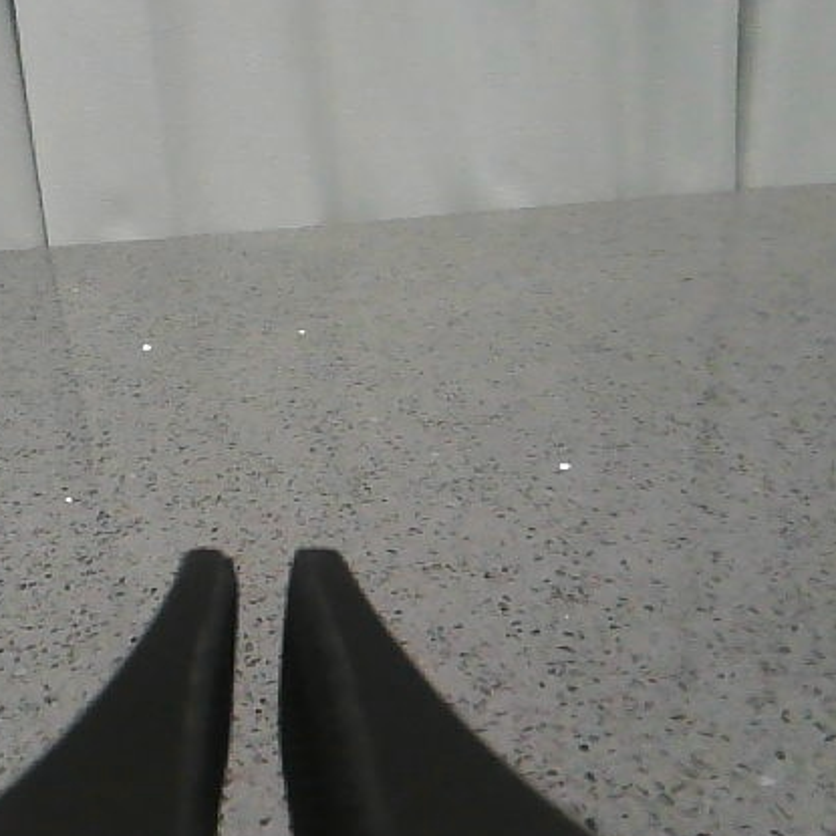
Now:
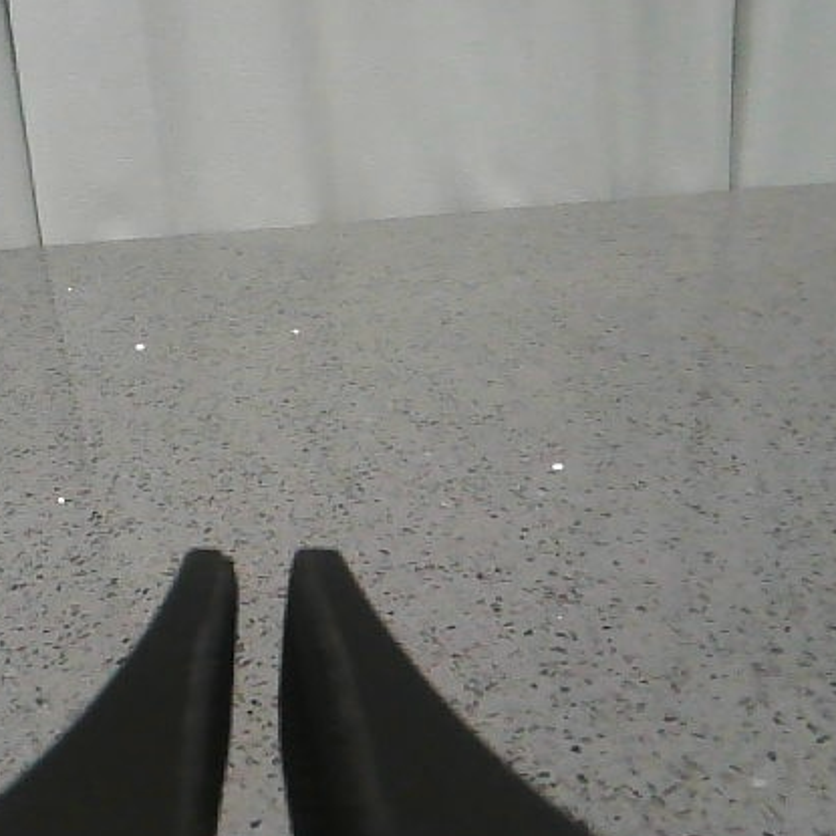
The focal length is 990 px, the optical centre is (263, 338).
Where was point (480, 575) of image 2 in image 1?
[487, 574]
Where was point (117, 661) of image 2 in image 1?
[125, 660]
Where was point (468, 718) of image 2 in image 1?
[475, 717]
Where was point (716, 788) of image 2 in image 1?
[723, 786]
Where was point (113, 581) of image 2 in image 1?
[121, 580]
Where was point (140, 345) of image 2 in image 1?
[146, 346]
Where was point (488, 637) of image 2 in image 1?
[495, 636]
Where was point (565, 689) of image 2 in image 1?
[572, 688]
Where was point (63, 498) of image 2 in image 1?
[71, 498]
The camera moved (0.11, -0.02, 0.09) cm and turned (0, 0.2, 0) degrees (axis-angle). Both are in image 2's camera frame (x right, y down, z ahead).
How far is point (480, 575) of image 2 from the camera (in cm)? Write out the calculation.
Match in image 1: (487, 574)
Lens distortion: small
Without the rotation = (487, 574) rotated by (0, -0.2, 0) degrees = (483, 574)
Shift in x = 483 - 480 = 3 px, too small to triangulate
Depth by eye: about 27.7 cm
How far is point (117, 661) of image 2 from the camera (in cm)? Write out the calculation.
Match in image 1: (125, 660)
Lens distortion: small
Without the rotation = (125, 660) rotated by (0, -0.2, 0) degrees = (121, 660)
Shift in x = 121 - 117 = 4 px, too small to triangulate
Depth by eye: about 25.6 cm
